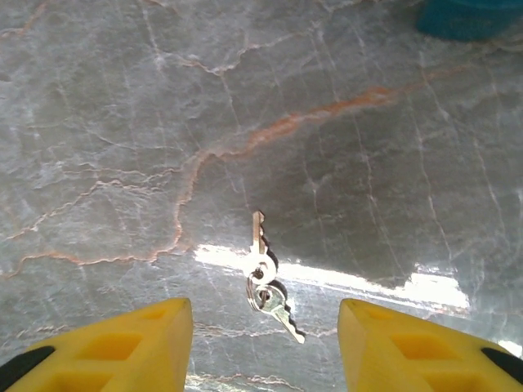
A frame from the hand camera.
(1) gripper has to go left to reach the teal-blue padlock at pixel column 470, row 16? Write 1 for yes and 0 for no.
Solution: 0
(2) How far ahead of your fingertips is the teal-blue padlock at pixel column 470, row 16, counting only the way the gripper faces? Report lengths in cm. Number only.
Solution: 3.8
